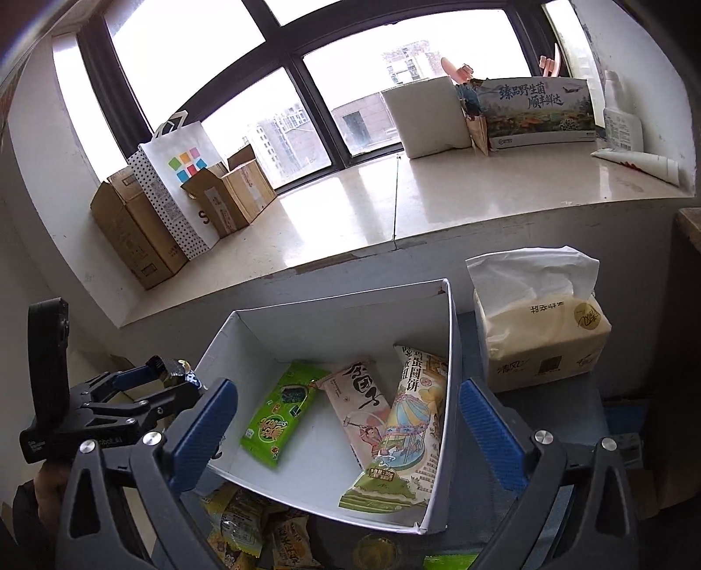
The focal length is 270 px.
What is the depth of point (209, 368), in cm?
30.9
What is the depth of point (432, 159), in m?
0.508
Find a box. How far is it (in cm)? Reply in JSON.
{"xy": [332, 331], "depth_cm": 32.1}
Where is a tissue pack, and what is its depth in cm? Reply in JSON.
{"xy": [543, 327], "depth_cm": 19.3}
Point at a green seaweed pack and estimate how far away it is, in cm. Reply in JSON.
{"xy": [276, 418], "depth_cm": 32.4}
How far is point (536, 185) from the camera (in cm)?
27.7
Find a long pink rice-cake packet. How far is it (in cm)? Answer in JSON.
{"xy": [359, 404], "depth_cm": 28.4}
